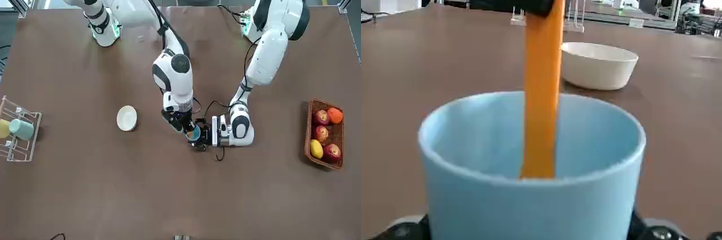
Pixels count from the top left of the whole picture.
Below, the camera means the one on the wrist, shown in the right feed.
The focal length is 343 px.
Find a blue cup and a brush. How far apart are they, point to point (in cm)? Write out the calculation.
Blue cup: at (530, 192), depth ≈ 7.5 cm
Brush: at (543, 91), depth ≈ 12.3 cm
Difference across the image ≈ 2.1 cm
Depth difference = 12.3 − 7.5 = 4.8 cm
Distance = √(difference across the image² + depth difference²) = √(2.1² + 4.8²) = 5.2 cm
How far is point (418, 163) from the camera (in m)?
0.243
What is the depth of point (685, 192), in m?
0.247
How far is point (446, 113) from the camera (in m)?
0.113
